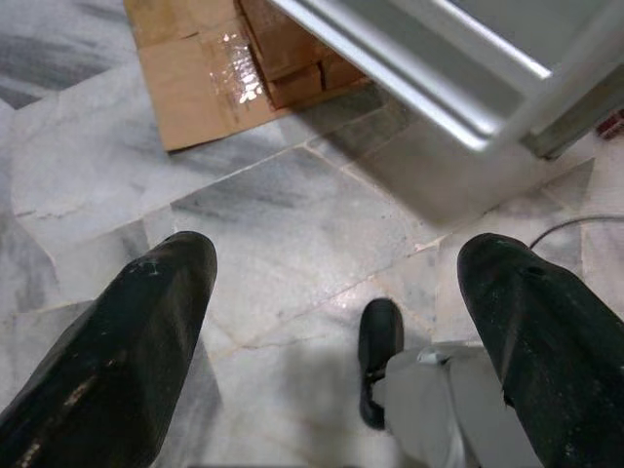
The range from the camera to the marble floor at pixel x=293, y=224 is 69.0 cm.
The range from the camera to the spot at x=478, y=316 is 9.1 cm.
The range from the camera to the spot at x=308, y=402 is 62.7 cm.
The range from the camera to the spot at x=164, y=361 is 7.0 cm.
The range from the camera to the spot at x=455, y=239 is 66.3 cm.
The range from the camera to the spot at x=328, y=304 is 65.6 cm.
